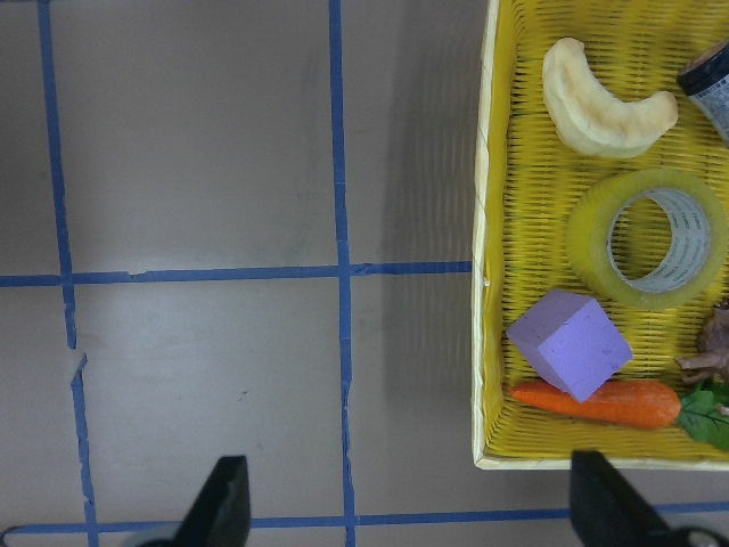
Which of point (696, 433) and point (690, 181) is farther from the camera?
point (696, 433)

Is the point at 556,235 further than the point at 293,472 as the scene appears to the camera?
No

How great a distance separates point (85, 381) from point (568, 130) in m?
0.46

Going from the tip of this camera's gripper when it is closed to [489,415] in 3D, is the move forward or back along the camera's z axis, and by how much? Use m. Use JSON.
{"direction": "forward", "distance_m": 0.255}

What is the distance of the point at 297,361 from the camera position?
474 millimetres

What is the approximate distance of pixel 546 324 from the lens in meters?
0.41

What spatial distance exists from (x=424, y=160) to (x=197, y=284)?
8.83 inches

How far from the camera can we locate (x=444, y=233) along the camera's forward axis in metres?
0.46

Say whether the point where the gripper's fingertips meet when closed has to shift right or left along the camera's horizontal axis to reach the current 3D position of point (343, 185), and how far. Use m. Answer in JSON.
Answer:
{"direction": "left", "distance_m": 0.032}

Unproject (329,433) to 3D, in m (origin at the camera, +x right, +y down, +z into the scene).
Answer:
(-0.033, 0.145, 0.483)

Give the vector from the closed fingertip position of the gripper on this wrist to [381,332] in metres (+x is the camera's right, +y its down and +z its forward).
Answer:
(0.001, -0.007, 0.311)

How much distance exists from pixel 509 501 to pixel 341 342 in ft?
0.72

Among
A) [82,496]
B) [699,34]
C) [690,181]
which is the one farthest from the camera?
[82,496]

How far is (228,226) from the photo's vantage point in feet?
1.50

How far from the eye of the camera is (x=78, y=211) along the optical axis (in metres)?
0.45

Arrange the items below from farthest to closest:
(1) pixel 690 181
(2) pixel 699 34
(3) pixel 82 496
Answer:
(3) pixel 82 496, (2) pixel 699 34, (1) pixel 690 181

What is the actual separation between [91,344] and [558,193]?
43.0 centimetres

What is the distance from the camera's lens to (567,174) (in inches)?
17.64

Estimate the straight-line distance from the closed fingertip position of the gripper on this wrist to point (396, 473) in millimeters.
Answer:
353

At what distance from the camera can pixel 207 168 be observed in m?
0.45

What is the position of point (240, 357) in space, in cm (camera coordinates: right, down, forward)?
(-11.2, 7.3, 47.3)

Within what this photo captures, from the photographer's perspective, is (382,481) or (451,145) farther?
(382,481)

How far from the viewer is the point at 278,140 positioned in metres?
0.45

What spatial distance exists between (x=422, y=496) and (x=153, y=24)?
475 mm

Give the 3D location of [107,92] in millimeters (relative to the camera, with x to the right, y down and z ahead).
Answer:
(-216, -152, 440)

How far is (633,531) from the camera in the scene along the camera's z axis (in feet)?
0.36

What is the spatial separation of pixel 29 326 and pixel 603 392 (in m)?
0.50
